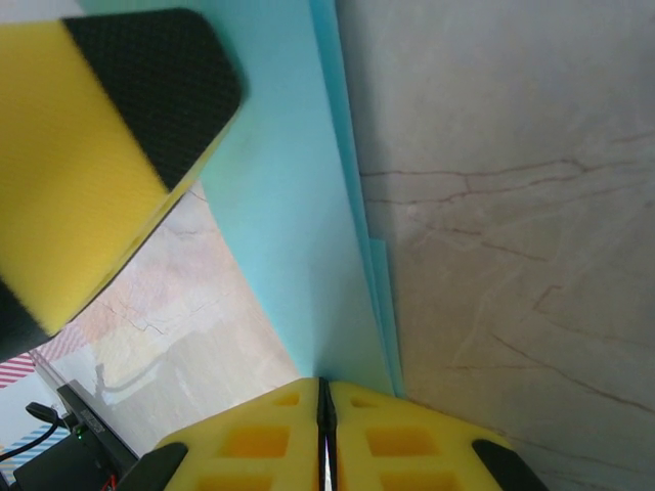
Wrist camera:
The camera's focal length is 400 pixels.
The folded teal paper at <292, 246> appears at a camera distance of 7.7 centimeters.
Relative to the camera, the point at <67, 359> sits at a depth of 35.6 centimeters.
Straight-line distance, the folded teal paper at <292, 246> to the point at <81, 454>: 38.1 centimeters.
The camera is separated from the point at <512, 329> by 5.7 centimeters.
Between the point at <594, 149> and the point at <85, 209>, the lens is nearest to the point at <594, 149>.
